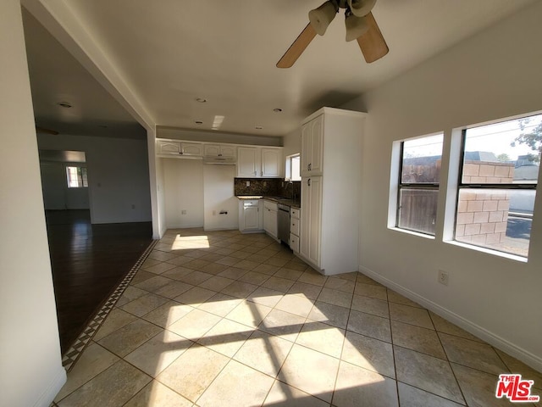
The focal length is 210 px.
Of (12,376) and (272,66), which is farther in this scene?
(272,66)

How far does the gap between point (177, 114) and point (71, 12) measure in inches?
94.7

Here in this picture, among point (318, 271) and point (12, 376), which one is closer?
point (12, 376)

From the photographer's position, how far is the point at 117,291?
2.49m

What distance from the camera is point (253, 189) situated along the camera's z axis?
5.78 metres

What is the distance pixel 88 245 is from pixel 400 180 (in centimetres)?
550

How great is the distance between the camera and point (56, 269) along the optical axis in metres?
3.06

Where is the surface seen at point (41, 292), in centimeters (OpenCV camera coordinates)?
(-128, 50, 120)

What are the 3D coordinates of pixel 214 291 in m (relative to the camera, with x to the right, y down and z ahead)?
(-0.66, 1.03, 2.52)

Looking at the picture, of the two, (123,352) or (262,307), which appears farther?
(262,307)

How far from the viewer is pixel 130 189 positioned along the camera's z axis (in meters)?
6.47

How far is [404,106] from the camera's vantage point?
2.38 meters

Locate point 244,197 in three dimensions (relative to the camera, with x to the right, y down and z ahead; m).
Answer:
(-0.65, -0.13, 5.20)

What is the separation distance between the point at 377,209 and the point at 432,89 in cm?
138

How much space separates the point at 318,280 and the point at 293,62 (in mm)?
2446

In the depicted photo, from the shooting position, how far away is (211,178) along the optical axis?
5355mm

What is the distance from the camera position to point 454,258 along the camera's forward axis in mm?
1964

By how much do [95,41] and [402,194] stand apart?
11.3ft

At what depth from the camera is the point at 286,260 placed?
11.6 ft

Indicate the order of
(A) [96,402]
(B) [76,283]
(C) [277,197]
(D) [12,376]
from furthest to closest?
(C) [277,197]
(B) [76,283]
(A) [96,402]
(D) [12,376]

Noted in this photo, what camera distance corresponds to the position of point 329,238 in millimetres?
2939

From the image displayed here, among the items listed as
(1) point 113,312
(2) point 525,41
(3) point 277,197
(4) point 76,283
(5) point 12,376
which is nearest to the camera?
(5) point 12,376

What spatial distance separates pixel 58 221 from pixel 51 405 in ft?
23.8
